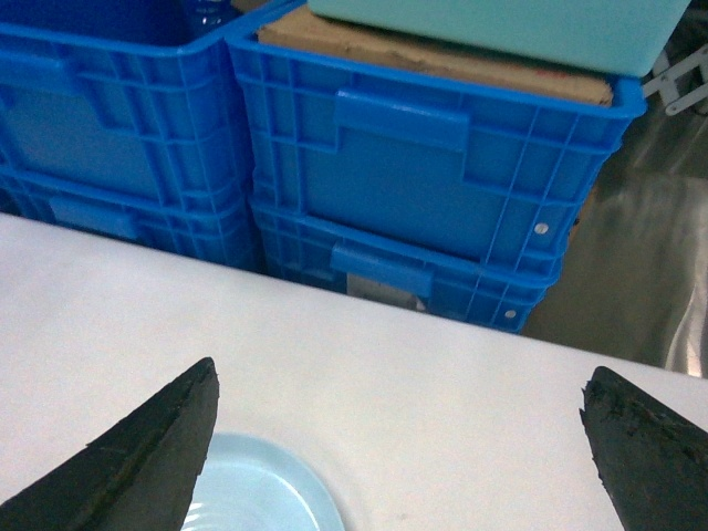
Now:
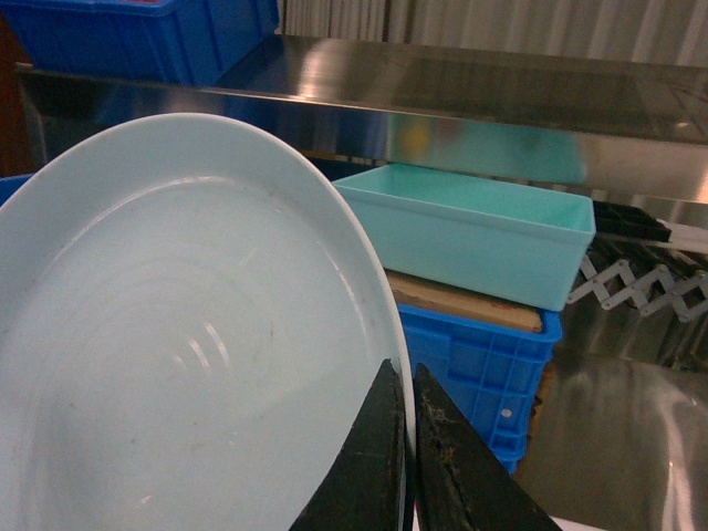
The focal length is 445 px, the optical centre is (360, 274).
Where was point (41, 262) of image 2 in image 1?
out of view
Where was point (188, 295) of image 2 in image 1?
out of view
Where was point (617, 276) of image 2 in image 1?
[696, 68]
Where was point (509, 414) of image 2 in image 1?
[545, 230]
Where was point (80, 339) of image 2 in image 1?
out of view
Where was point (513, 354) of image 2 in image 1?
[564, 142]
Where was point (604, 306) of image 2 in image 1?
[669, 111]
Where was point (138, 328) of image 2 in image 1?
out of view
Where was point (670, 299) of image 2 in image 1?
out of view
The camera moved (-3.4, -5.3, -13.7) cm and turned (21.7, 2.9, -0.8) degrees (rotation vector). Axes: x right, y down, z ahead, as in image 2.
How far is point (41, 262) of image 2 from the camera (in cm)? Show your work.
Same point in image 1: out of view, so can't triangulate
Estimated depth ≈ 15.3 cm
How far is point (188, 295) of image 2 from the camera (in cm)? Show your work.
Same point in image 1: out of view, so can't triangulate
Estimated depth ≈ 13.5 cm
